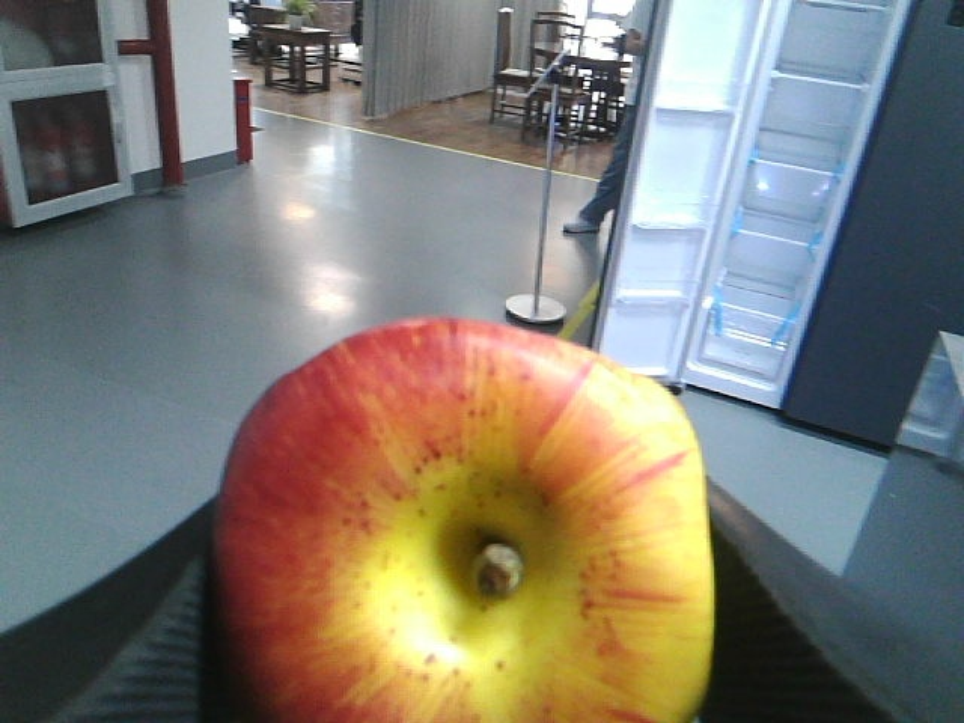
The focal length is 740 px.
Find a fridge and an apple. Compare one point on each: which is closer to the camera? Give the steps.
Fridge: pixel (761, 91), depth ≈ 235.1 cm
Apple: pixel (463, 526), depth ≈ 9.5 cm
Depths: 9.5 < 235.1
Closer: apple
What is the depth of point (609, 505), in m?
0.092
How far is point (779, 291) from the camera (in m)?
2.901
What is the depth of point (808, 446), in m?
2.587
